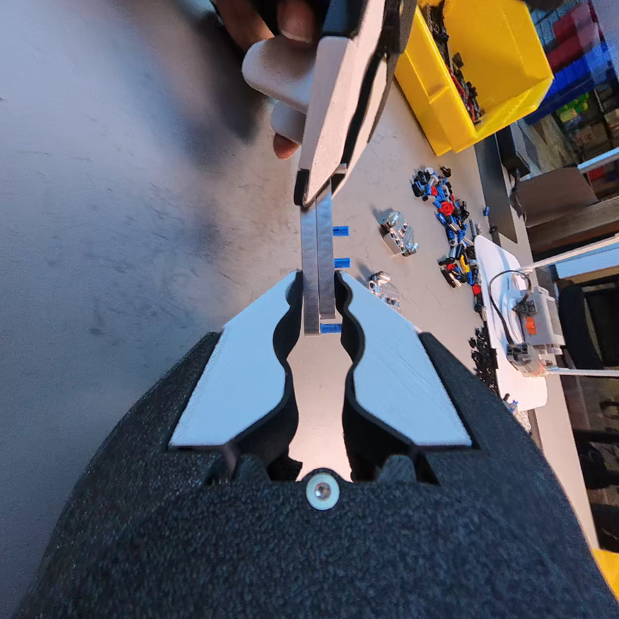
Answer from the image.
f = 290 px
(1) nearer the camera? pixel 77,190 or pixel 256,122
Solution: pixel 77,190
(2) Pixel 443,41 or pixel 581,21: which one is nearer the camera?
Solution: pixel 443,41
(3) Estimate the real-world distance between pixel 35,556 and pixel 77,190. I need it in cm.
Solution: 13.6 centimeters
